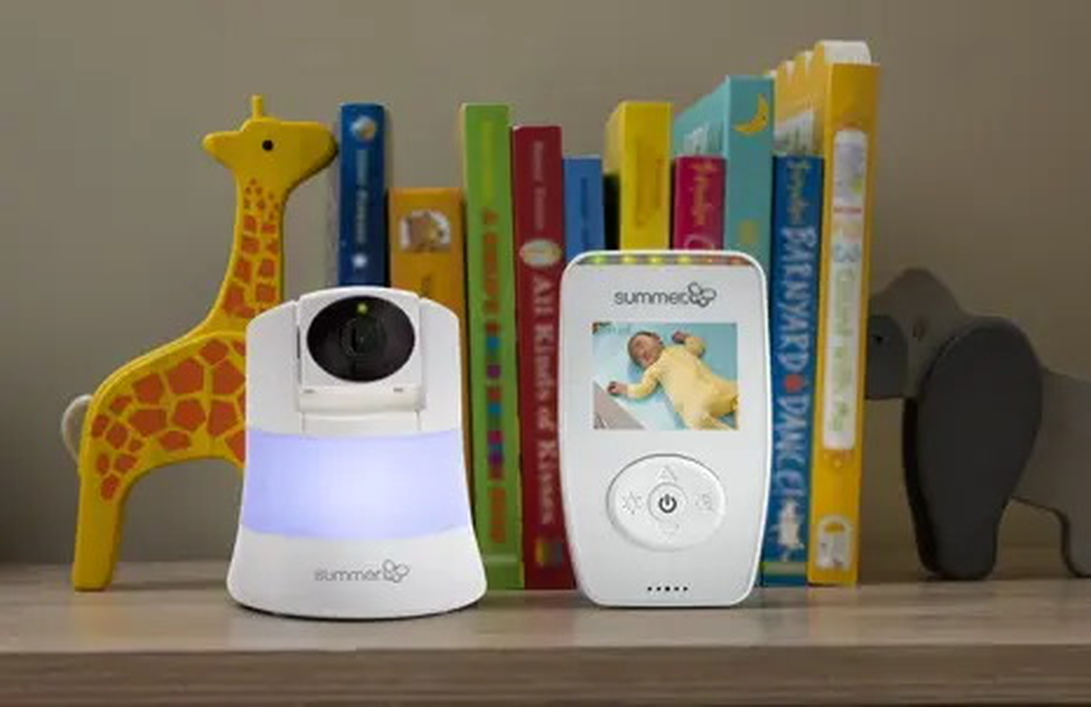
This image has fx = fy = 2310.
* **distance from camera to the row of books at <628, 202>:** 32.5 inches
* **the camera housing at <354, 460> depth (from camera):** 30.4 inches
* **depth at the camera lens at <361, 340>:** 30.5 inches
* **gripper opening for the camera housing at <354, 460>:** 2.9 inches
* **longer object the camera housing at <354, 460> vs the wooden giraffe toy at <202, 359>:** the wooden giraffe toy
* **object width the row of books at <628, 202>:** 7.5 inches
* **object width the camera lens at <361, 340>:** 1.4 inches
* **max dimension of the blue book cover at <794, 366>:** 6.1 inches
